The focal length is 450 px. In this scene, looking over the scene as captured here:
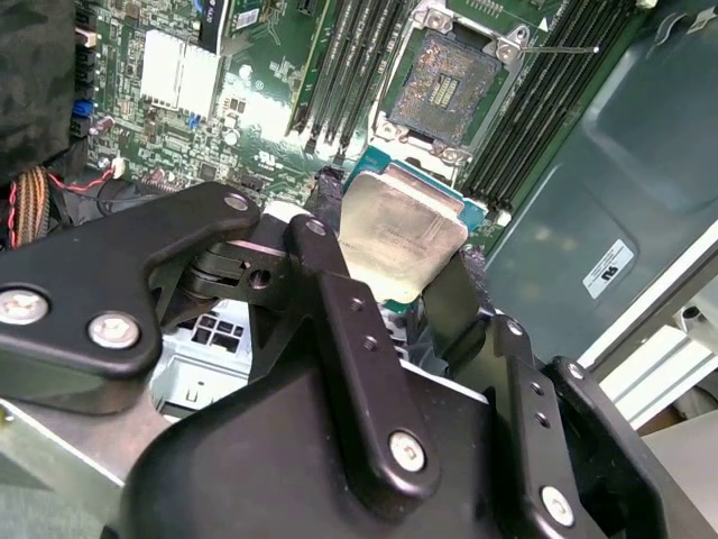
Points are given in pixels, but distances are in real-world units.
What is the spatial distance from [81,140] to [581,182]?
1.082 ft

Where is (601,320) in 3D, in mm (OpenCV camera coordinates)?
(117, 25, 211)

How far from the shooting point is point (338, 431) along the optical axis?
0.068 metres

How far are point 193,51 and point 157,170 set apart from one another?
0.303 ft

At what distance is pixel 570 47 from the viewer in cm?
26.4

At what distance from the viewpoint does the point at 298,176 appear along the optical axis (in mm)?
321

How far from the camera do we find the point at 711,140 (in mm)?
193

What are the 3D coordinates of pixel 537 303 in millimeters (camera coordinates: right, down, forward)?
(110, 22, 270)

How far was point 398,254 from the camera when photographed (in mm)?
151

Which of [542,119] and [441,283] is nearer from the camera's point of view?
[441,283]

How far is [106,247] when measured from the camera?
0.075m

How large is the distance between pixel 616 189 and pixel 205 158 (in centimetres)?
26.1

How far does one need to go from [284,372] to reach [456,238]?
0.090 meters

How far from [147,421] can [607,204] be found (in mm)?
250

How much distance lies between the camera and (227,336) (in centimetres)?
33.2

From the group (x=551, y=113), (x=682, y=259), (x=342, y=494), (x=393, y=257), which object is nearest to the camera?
(x=342, y=494)

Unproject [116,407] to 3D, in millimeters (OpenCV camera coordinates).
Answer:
(-34, 20, 62)

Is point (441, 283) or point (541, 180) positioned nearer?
point (441, 283)

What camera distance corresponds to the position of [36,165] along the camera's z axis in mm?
262

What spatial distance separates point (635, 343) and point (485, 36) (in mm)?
189

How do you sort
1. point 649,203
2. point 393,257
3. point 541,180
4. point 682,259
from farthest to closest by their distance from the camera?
point 541,180
point 649,203
point 682,259
point 393,257

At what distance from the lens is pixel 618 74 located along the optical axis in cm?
27.1
